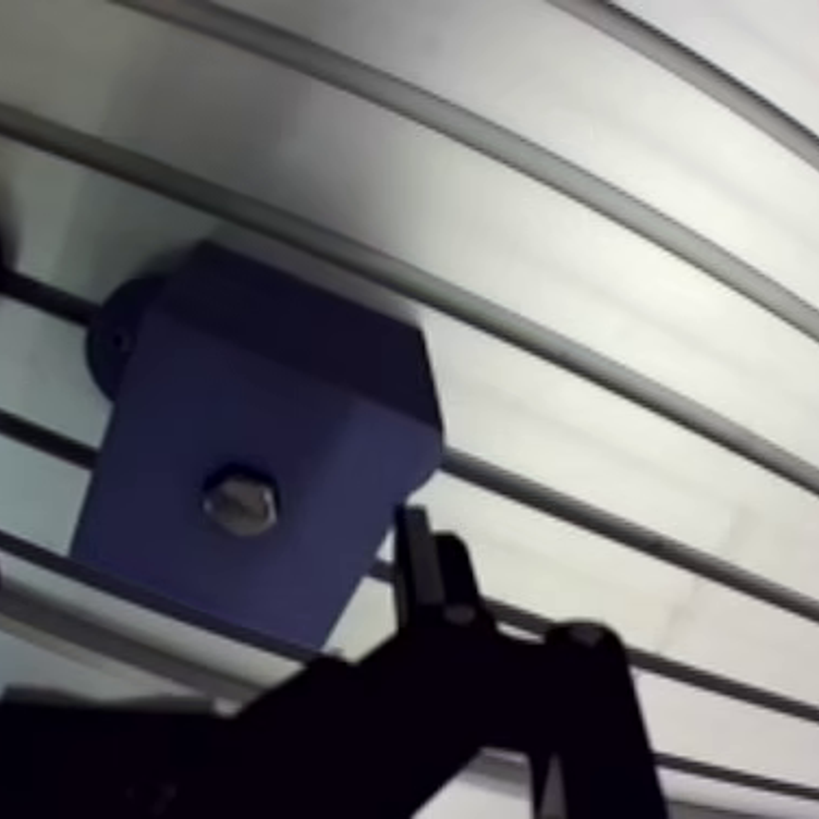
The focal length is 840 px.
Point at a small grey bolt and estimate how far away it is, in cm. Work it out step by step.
Location: (242, 504)
Endpoints: (203, 503), (277, 503)
Apparent size = 277 - 203 = 74 px
Actual size ≈ 1.8 cm
Depth = focal length × actual size / apparent size = 840 × 1.8 / 74 = 20.4 cm
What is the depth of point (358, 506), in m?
0.205
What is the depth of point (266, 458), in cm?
19.9
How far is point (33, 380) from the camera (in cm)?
26.7
